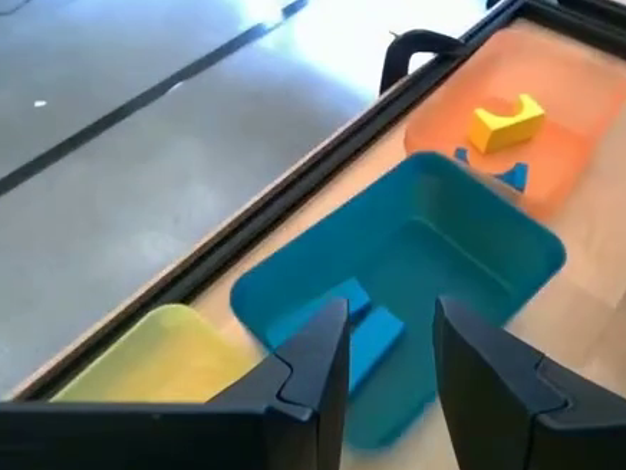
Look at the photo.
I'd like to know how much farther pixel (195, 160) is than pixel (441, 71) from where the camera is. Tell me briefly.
By about 1.12 m.

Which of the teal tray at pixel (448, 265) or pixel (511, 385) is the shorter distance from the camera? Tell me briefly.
Pretty sure it's pixel (511, 385).

